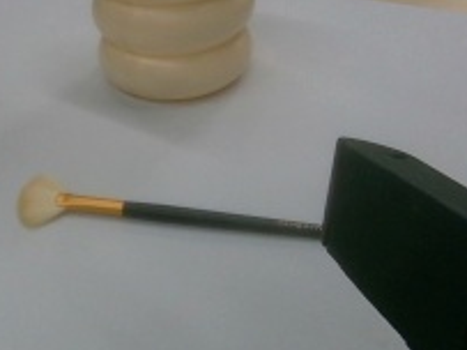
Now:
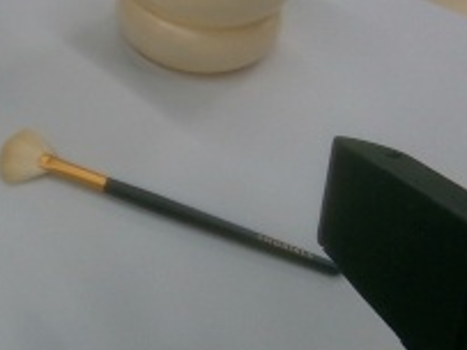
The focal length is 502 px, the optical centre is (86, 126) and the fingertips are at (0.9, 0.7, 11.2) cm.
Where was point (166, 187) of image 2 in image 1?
[181, 199]
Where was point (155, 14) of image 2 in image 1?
[134, 54]
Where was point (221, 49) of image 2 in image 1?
[202, 72]
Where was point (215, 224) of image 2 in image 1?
[234, 221]
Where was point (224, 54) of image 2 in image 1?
[205, 76]
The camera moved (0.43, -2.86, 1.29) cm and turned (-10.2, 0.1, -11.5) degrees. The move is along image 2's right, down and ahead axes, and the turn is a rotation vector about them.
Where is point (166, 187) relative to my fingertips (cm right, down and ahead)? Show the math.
Match in image 1: (181, 199)
Lens distortion: small
Corrected for the turn = (181, 199) rotated by (10.2, -0.1, 11.5) degrees = (172, 127)
Disparity in y = 127 - 187 = -60 px
Pixels from centre = 127 - 126 = 1 px
Depth = (focal length * move down - pixels from centre * move ahead) / disparity = (502 * (-2.86) - 1 * 1.29) / (-60) = (-1435.72 - 1.29) / (-60) = -1437.01 / (-60) = 24.0 cm
Right of the camera = (x - centre x) * depth / focal length = (166 - 86) * 24.0 / 502 = 3.8 cm
Down from the camera = (y - centre y) * depth / focal length = (187 - 126) * 24.0 / 502 = 2.9 cm
From the fingertips = (right, down, depth) - fingertips = (3.8, 2.9, 24.0) - (0.9, 0.7, 11.2) = (2.9, 2.2, 12.8) cm
If I closed now, would that point be between the fingertips? no
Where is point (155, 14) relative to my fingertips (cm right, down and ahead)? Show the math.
Match in image 1: (134, 54)
Lens distortion: small
Corrected for the turn = (134, 54) rotated by (10.2, -0.1, 11.5) degrees = (158, -28)
Disparity in y = -28 - 14 = -42 px
Pixels from centre = -28 - 126 = -154 px
Depth = (focal length * move down - pixels from centre * move ahead) / disparity = (502 * (-2.86) - (-154) * 1.29) / (-42) = (-1435.72 - (-198.66)) / (-42) = -1237.06 / (-42) = 29.5 cm
Right of the camera = (x - centre x) * depth / focal length = (155 - 86) * 29.5 / 502 = 4.1 cm
Down from the camera = (y - centre y) * depth / focal length = (14 - 126) * 29.5 / 502 = -6.6 cm
From the fingertips = (right, down, depth) - fingertips = (4.1, -6.6, 29.5) - (0.9, 0.7, 11.2) = (3.2, -7.3, 18.3) cm
If I closed now, would that point be between the fingertips? no
